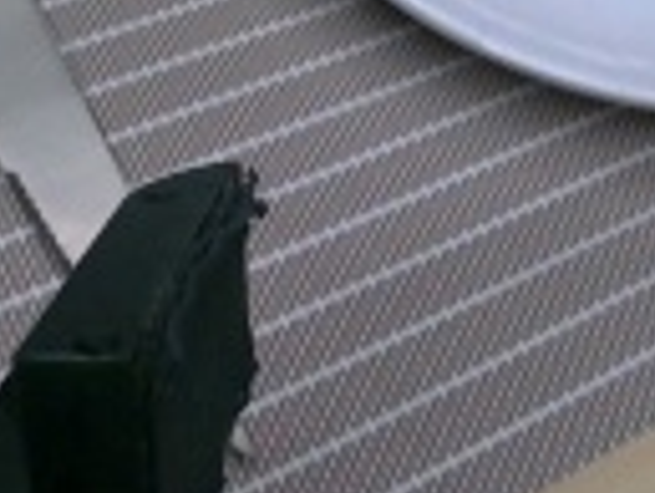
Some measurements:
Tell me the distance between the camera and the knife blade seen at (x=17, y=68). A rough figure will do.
23cm
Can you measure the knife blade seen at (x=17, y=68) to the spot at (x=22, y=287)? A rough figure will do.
5cm
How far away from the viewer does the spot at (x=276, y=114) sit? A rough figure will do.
23cm
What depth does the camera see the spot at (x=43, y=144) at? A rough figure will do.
22cm
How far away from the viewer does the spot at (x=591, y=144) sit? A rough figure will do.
24cm
